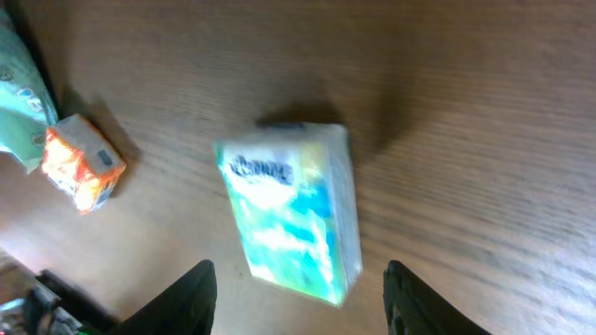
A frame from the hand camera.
Q1. Is 20 cm more than the distance from the fingertips to the pale green plastic packet seen at column 28, row 111?
A. No
B. Yes
A1. A

Q2. gripper has to go right for the orange pack seen at column 84, row 166?
A. No
B. Yes
A2. A

Q3. Tell me the along-axis distance from the gripper's tips to the orange pack seen at column 84, row 166.
A. 5.6 cm
B. 24.4 cm
C. 11.7 cm
D. 2.7 cm
A3. C

